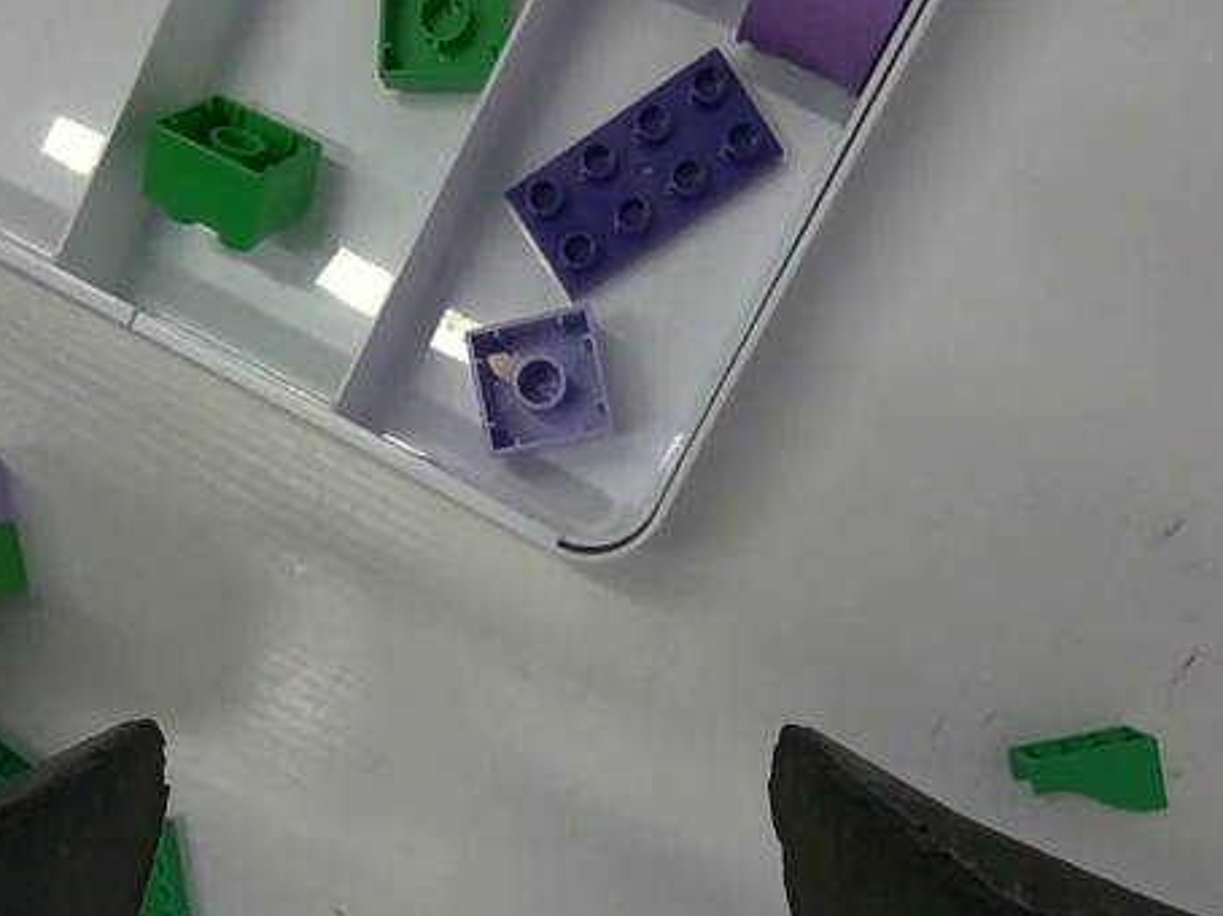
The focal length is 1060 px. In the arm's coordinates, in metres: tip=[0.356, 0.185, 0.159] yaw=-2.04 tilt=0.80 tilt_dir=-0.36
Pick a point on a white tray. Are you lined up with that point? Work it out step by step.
White tray: at (238, 373)
Where the gripper would land if lowered straight down: (546, 640)
Error right in the image: about -0.071 m
Error up in the image: about 0.068 m
Image right, in the arm's axes = (cos(yaw), sin(yaw)) = (cos(-2.04), sin(-2.04)) = (-0.452, -0.892)
Image up, in the arm's axes = (-sin(yaw), cos(yaw)) = (0.892, -0.452)
Move = error right * image right + error up * image up = -0.071 * (-0.452, -0.892) + 0.068 * (0.892, -0.452) = (0.093, 0.033) m
New position = tip + move = (0.356, 0.185) + (0.093, 0.033) = (0.449, 0.218) m
Distance to move = sqrt(0.093^2 + 0.033^2) = 0.099 m
Lined up (within 0.02 m)? 0.099 >= 0.02, so no
